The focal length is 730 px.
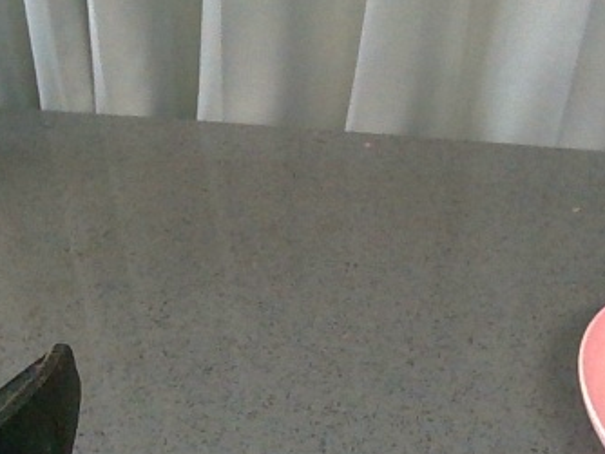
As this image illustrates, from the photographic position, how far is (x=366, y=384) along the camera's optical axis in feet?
1.421

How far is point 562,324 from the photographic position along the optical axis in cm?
48.1

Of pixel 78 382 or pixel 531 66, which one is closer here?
pixel 78 382

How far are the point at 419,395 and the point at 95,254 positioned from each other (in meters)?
0.273

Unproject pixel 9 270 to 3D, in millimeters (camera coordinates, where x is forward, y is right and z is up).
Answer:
(533, -217, -32)

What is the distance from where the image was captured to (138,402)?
1.377 ft

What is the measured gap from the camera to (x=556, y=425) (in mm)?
404

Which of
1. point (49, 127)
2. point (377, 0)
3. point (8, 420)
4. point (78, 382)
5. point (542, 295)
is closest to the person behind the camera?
point (8, 420)

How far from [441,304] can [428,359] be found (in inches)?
2.29

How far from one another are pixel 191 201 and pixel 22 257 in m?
0.146

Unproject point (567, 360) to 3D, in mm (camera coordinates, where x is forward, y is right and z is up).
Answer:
(451, 165, -84)

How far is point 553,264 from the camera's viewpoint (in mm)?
542

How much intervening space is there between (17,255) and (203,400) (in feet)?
0.724

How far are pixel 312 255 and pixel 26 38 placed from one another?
435 mm

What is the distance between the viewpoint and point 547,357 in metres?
0.454

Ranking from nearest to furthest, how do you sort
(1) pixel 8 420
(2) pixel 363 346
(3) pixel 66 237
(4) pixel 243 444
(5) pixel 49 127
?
(1) pixel 8 420 < (4) pixel 243 444 < (2) pixel 363 346 < (3) pixel 66 237 < (5) pixel 49 127

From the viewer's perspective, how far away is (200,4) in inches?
27.41

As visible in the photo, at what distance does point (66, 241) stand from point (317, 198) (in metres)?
0.212

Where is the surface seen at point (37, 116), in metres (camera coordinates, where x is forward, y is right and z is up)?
(0.784, -0.290, 0.120)

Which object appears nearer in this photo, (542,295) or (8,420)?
(8,420)

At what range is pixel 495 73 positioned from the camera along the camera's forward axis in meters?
0.697

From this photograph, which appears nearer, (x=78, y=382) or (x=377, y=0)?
(x=78, y=382)

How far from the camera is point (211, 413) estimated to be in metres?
0.413
